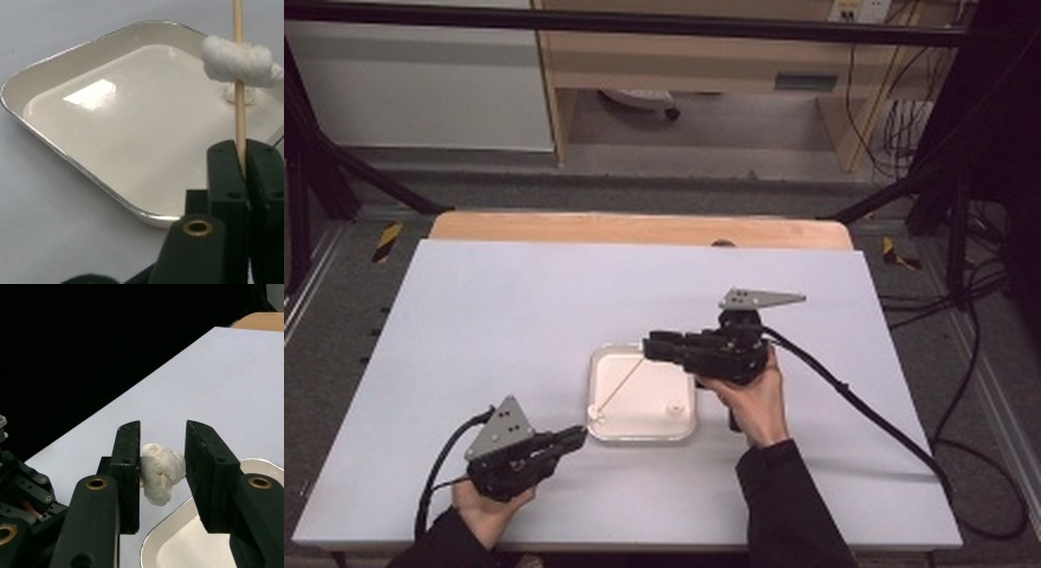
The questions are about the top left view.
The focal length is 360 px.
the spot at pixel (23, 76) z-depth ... 23.4 centimeters.
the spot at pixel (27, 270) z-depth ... 15.9 centimeters.
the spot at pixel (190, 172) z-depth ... 19.6 centimeters.
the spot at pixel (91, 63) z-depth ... 26.5 centimeters.
